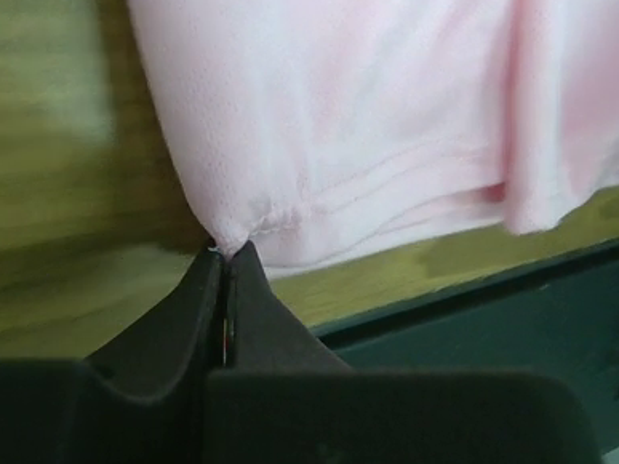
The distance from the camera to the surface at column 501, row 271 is 26.2 centimetres.
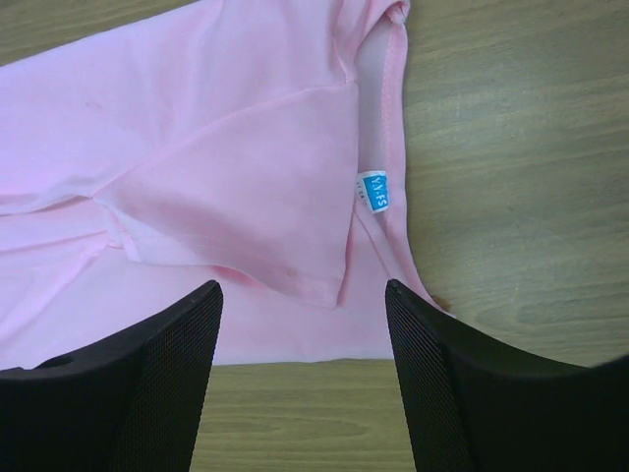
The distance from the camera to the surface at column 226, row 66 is 23.7 centimetres.
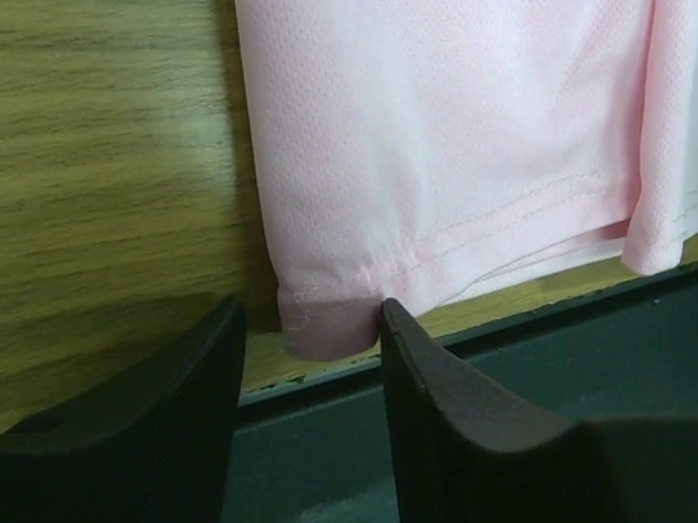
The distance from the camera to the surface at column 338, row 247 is 14.6 centimetres.
